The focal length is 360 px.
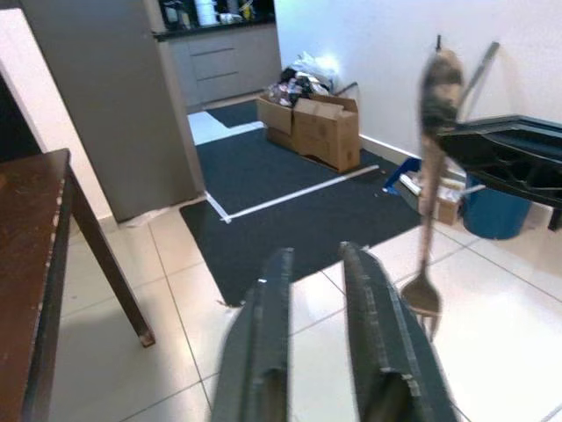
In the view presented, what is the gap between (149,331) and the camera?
43.80 inches

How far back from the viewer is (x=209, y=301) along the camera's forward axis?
1263 mm

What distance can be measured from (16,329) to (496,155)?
1.449ft

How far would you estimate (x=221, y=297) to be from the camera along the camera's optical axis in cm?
127.7

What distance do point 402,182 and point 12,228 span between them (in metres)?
1.537

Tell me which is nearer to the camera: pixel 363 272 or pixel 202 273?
pixel 363 272

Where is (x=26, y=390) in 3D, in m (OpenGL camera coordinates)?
(-0.215, -0.150, -0.297)

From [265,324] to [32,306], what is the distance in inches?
16.67

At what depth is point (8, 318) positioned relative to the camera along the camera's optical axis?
0.375 m

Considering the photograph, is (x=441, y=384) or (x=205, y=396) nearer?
(x=441, y=384)

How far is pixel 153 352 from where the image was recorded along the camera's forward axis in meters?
1.109

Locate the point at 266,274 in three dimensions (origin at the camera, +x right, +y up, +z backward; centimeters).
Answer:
(-0.5, -1.6, -9.2)

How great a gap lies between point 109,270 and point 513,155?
1.018 m

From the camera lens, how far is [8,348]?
1.106ft

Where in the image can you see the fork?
[428, 185]

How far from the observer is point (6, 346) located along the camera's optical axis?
340 mm

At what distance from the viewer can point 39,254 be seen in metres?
0.472

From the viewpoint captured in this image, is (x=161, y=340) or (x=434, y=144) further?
(x=161, y=340)
